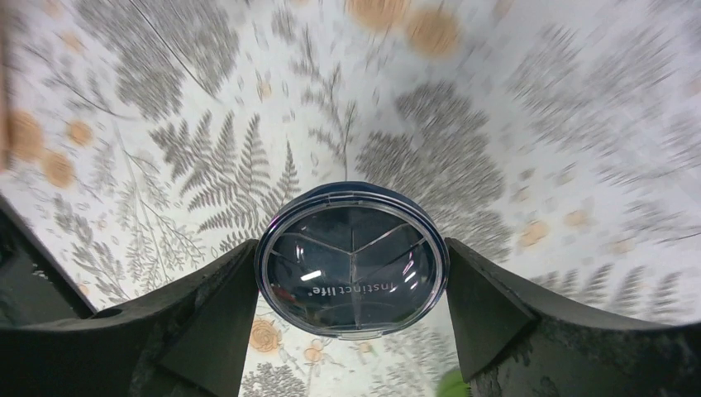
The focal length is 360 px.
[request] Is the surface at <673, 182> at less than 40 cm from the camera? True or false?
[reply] true
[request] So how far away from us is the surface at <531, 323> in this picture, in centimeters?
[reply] Depth: 7 cm.
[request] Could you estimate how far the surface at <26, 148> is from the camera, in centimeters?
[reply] Close to 29 cm.
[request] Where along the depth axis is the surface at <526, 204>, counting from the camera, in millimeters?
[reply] I'd estimate 227 mm.
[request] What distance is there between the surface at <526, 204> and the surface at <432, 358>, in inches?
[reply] About 5 in apart.
